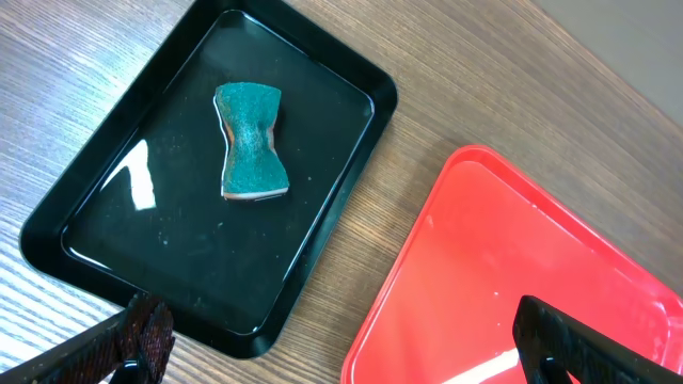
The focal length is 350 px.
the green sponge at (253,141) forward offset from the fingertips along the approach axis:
7.8 inches.
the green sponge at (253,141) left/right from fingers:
2.8 inches left.
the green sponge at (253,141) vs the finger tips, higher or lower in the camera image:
Higher.
